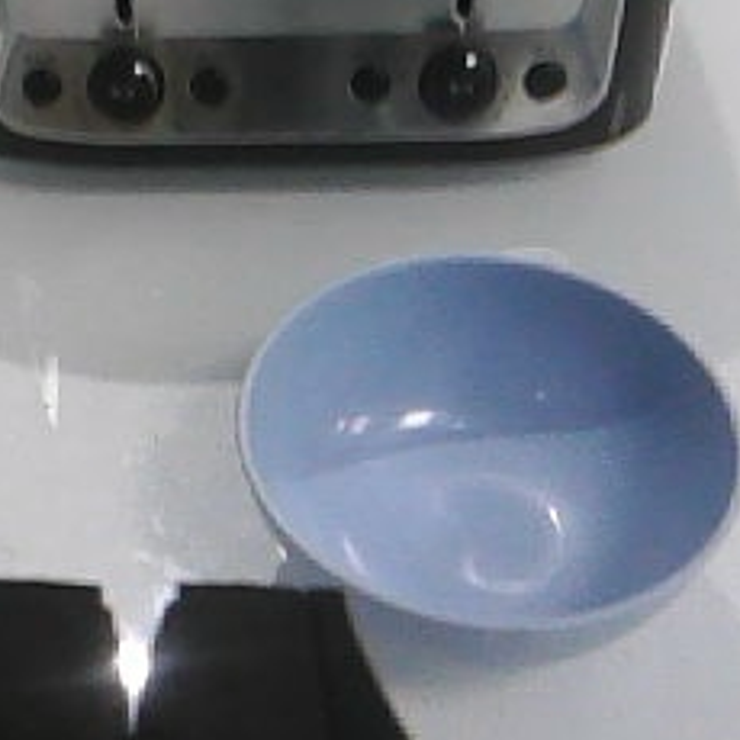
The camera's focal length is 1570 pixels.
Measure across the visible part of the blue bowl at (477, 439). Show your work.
Real span ≈ 13.2 cm
Edge pixels: (242, 444), (738, 444)
Span in pixels = 738 - 242 = 496 px
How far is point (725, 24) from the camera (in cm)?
63.7
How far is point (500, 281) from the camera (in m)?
0.47
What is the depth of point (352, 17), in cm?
53.9
